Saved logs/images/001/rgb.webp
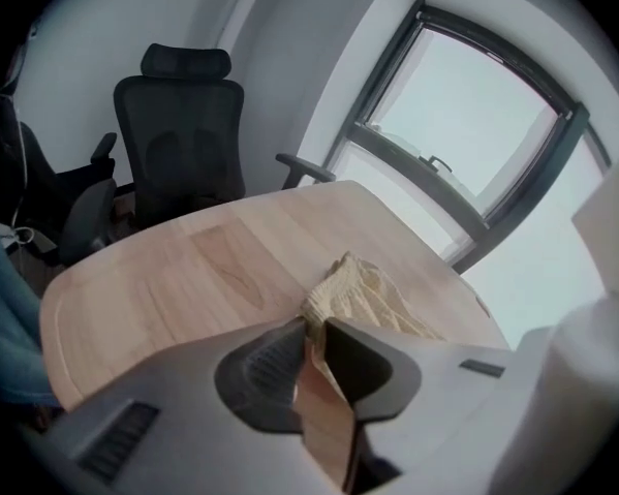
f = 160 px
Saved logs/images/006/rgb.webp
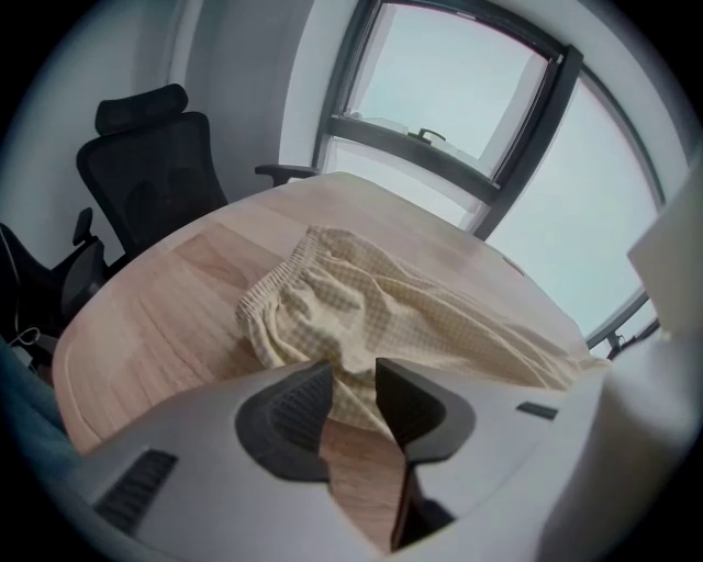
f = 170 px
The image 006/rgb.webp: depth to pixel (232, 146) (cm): 56.1
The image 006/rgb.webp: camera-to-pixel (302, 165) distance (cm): 71.1
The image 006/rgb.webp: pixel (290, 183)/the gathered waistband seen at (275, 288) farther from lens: pixel (290, 183)
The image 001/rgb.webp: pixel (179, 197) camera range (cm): 46.0
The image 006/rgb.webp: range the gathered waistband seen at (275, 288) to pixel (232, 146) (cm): 94.1
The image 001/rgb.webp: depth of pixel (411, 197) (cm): 69.7
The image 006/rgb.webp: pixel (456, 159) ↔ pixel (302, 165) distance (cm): 72.6
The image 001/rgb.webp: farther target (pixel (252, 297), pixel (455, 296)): pixel (455, 296)
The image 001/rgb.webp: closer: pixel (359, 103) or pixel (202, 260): pixel (202, 260)
